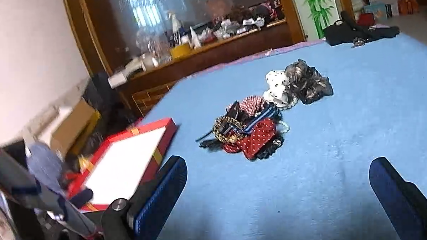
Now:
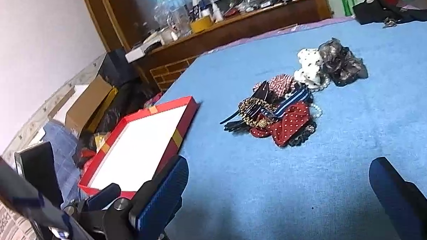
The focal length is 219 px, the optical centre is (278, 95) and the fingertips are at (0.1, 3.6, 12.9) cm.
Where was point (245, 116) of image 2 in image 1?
[218, 133]
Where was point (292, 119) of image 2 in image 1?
[260, 134]
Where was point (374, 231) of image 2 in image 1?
[340, 232]
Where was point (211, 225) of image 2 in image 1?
[190, 233]
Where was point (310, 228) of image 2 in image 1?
[280, 230]
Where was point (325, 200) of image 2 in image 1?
[290, 205]
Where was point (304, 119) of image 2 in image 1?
[271, 133]
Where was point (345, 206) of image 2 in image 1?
[309, 210]
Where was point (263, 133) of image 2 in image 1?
[234, 148]
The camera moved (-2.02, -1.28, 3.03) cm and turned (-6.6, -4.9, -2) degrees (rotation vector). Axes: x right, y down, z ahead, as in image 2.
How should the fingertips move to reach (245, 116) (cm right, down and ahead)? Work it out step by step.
Same point in image 1: (218, 133)
Lens distortion: too large to triangulate
Depth by eye ≈ 34.1 cm
Right of the camera = (x - centre x) · depth / focal length = (245 - 278) · 34.1 / 219 = -5.1 cm
Down from the camera = (y - centre y) · depth / focal length = (116 - 95) · 34.1 / 219 = 3.3 cm
Offset = (right, down, depth) - fingertips = (-5.1, 3.3, 34.1) - (0.1, 3.6, 12.9) = (-5.2, -0.3, 21.2) cm
Between the fingers? no
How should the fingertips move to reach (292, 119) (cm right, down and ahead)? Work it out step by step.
Same point in image 1: (260, 134)
Lens distortion: small
Without the rotation = (260, 134) rotated by (6.6, 4.9, 2) degrees = (278, 108)
Disparity in x = 278 - 292 = -14 px
Pixels from centre = 278 - 278 = 0 px
Depth = (focal length · move right - pixels from centre · move ahead) / disparity = (219 · (-2.02) - 0 · 3.03) / (-14) = (-442.38 - 0) / (-14) = -442.38 / (-14) = 31.6 cm
Right of the camera = (x - centre x) · depth / focal length = (292 - 278) · 31.6 / 219 = 2.0 cm
Down from the camera = (y - centre y) · depth / focal length = (119 - 95) · 31.6 / 219 = 3.5 cm
Offset = (right, down, depth) - fingertips = (2.0, 3.5, 31.6) - (0.1, 3.6, 12.9) = (1.9, -0.1, 18.7) cm
Between the fingers? no
